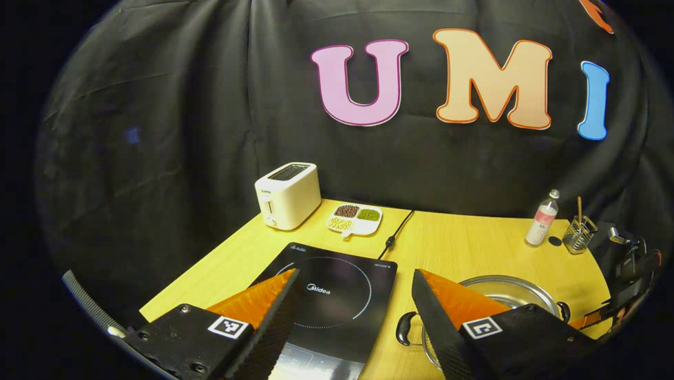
Camera-to-pot at (509, 287) range? Use mm.
274
Is the spot at (531, 194) less than 800 millimetres away from where the picture was taken?
Yes
The cooktop at (331, 298) vs the white toaster at (288, 194), which is nearer the lens?
cooktop
